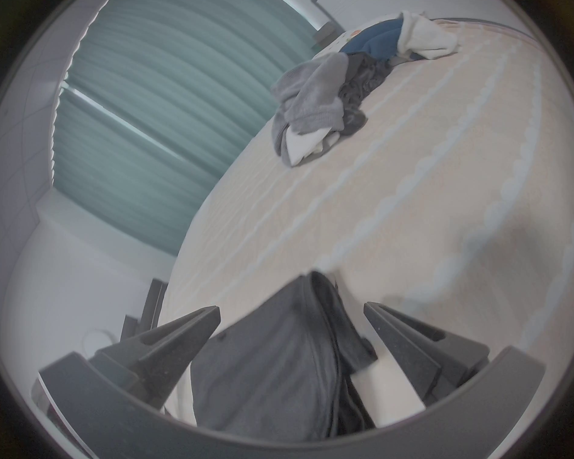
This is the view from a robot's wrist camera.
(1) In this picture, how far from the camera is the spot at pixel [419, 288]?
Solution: Roughly 0.085 m.
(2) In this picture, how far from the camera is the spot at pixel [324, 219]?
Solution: Roughly 0.181 m.
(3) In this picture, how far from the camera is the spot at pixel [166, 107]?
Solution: Roughly 0.944 m.
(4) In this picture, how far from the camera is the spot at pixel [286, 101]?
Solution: Roughly 0.248 m.
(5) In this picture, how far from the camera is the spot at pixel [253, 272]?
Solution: Roughly 0.236 m.
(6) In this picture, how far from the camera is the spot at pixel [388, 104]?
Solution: Roughly 0.181 m.
